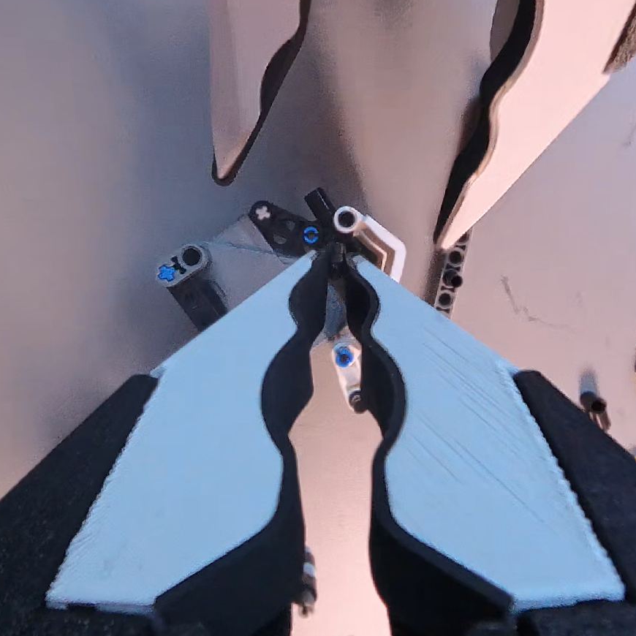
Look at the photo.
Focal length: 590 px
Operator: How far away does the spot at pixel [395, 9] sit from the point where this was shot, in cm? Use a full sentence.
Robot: In camera coordinates, the spot at pixel [395, 9] has a depth of 20.5 cm.
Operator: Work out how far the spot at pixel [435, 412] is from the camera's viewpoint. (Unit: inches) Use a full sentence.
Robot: The range from the camera to the spot at pixel [435, 412] is 3.4 in.
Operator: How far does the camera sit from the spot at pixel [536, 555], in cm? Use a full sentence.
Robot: In camera coordinates, the spot at pixel [536, 555] has a depth of 6.7 cm.
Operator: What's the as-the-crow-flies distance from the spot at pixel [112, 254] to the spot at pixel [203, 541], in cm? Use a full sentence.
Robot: The spot at pixel [203, 541] lies at a distance from the spot at pixel [112, 254] of about 16.7 cm.
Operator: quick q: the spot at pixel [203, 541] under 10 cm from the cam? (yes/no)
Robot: Yes
